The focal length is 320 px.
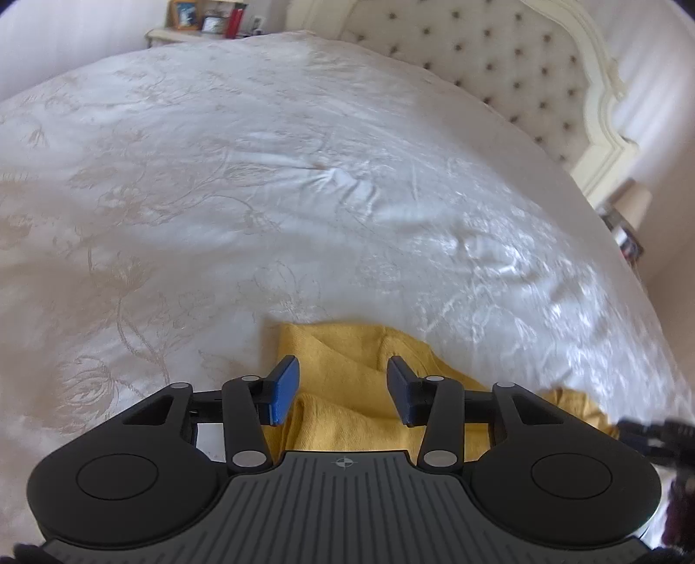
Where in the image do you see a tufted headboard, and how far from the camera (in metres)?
(499, 73), 1.065 metres

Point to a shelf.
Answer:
(208, 21)

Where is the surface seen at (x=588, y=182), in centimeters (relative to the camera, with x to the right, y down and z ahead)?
(125.1, -55.7, 125.7)

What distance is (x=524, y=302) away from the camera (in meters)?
0.407

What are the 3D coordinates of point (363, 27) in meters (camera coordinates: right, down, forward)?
(0.079, -1.129, 1.053)

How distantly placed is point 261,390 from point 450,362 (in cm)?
21.7

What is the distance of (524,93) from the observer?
42.89 inches

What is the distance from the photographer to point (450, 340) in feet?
0.982

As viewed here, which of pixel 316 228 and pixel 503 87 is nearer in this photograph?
pixel 316 228

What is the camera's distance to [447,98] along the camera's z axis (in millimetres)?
980

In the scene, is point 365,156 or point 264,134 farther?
point 365,156

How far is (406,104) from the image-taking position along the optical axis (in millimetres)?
880

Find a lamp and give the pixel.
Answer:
(632, 208)

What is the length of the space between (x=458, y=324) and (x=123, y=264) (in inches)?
12.25

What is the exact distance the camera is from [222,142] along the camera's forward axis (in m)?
0.356

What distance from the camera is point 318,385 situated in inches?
8.31

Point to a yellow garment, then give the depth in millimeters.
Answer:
(347, 360), 233 millimeters

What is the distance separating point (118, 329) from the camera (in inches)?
6.90

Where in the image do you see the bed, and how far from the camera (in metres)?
(260, 182), 0.332 metres

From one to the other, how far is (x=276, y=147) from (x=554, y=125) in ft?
4.680

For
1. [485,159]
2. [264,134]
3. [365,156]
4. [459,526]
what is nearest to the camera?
[459,526]

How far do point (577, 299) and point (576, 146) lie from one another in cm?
116.6
